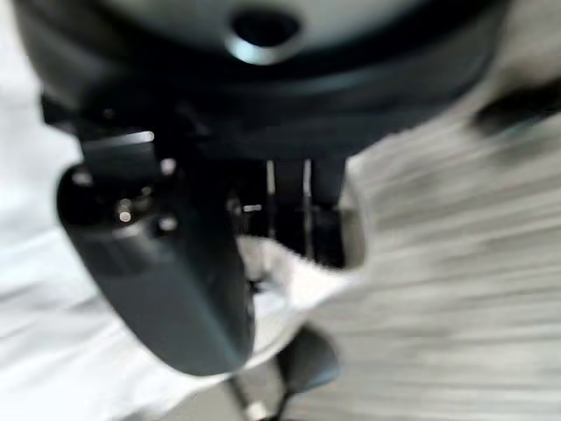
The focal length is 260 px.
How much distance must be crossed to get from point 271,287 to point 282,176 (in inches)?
1.87

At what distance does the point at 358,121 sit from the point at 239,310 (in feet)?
0.215

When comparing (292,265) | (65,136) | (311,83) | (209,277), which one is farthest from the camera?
(65,136)

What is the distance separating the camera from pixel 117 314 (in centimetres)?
6.7

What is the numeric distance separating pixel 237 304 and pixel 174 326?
2.0 cm

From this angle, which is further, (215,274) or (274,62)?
(215,274)

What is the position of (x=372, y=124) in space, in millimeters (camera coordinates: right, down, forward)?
(19, -20, 55)

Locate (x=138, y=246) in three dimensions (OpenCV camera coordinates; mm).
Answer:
(-29, 6, 55)

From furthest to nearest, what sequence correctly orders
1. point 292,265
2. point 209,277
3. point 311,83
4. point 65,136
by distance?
point 65,136
point 292,265
point 209,277
point 311,83

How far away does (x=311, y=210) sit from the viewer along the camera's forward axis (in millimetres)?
123

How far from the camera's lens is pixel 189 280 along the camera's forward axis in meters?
0.064

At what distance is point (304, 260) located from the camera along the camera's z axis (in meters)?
0.111

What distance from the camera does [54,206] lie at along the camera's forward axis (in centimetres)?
5.4

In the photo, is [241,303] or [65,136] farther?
[65,136]

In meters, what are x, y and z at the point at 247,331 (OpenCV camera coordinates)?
(-0.011, 0.039, 0.093)

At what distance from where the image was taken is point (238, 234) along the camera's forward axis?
0.116 metres

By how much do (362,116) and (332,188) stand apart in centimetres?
6.6

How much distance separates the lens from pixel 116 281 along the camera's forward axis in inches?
2.31

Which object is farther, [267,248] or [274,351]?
[274,351]

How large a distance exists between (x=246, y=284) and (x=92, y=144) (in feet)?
0.208

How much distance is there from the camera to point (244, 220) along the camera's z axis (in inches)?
4.89

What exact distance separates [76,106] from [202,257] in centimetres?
3.9

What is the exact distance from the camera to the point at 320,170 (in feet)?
0.362
